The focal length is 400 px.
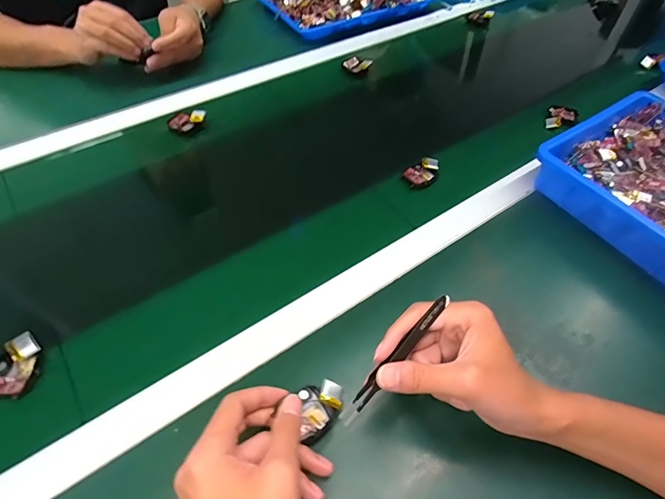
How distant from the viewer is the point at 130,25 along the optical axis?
0.634 meters

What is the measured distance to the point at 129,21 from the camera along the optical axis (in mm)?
635

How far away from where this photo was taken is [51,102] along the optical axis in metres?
0.747

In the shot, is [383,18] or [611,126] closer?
[611,126]

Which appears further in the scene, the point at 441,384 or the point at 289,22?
the point at 289,22

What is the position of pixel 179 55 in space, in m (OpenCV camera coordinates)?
(-0.249, -0.318, 0.684)

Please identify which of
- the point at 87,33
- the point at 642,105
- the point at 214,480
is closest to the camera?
the point at 214,480

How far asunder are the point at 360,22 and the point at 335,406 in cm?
73.4

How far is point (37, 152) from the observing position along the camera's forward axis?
631 mm

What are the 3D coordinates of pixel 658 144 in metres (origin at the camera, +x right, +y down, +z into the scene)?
(0.445, -0.144, 0.510)

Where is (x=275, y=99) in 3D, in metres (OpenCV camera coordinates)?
(-0.105, -0.281, 0.766)

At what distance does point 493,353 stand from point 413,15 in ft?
2.621

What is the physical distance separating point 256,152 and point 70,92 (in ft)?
1.063

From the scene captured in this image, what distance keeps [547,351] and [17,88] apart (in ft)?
3.019

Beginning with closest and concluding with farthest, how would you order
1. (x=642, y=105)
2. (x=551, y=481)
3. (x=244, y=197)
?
(x=551, y=481)
(x=642, y=105)
(x=244, y=197)

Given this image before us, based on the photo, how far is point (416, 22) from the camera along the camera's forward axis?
847 mm

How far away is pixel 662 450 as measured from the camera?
27.8cm

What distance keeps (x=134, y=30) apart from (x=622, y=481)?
0.817m

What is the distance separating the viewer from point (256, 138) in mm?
818

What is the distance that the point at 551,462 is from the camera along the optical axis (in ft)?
1.093

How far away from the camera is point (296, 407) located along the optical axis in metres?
0.317

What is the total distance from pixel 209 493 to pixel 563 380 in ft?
1.038

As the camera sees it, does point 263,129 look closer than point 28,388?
No
